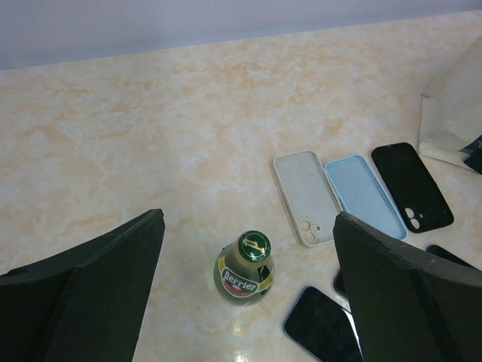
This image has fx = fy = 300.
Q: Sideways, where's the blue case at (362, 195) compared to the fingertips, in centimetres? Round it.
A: Right by 18 cm.
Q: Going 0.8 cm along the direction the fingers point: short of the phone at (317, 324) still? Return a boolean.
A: True
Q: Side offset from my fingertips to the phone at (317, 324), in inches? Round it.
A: Right by 4 in.
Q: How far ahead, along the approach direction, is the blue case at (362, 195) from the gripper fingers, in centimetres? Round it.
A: 20 cm.
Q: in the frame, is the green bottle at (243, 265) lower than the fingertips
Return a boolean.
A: True.
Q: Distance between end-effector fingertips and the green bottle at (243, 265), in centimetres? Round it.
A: 9 cm.
